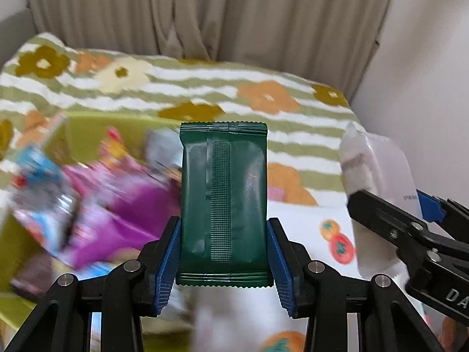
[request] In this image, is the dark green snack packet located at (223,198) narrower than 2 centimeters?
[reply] no
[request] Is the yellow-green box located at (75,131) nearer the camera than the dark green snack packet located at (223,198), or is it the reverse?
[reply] the dark green snack packet
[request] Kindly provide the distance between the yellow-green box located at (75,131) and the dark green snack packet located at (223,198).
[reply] Around 29.1 centimeters, point to point.
